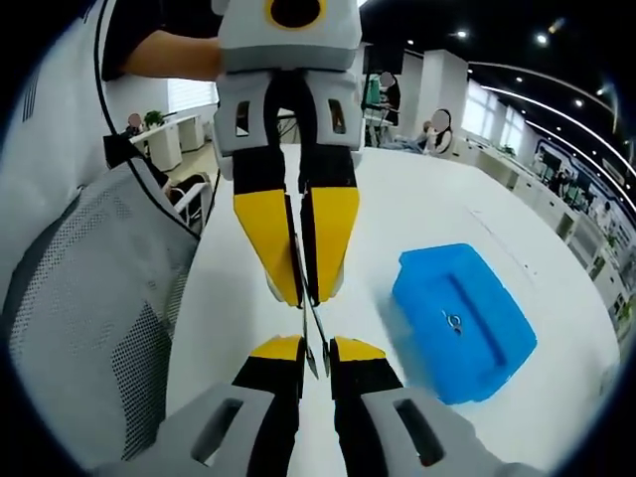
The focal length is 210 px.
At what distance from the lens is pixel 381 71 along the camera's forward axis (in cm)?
137.9

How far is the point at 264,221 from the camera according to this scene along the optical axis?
0.077 meters

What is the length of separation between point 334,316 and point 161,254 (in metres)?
0.221

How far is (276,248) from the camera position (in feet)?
0.255

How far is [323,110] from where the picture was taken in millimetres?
90

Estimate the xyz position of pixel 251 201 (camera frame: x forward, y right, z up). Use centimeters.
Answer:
(7.6, -2.6, 1.6)

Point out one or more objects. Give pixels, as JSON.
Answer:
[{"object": "thin metal tweezers", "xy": [317, 329]}]

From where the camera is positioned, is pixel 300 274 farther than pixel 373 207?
No

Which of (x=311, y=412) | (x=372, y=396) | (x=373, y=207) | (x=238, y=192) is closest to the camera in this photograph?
(x=372, y=396)

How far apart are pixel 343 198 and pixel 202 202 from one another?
2.753ft

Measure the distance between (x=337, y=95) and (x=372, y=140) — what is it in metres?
2.471

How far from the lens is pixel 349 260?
0.880 ft

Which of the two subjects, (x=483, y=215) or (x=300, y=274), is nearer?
(x=300, y=274)

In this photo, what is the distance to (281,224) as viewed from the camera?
0.255ft

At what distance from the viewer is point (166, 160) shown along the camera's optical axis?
7.994 ft

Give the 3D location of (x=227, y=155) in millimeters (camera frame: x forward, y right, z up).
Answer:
(80, -41, 38)

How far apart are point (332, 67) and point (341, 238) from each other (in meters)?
0.101

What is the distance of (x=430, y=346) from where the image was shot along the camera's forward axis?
0.159m
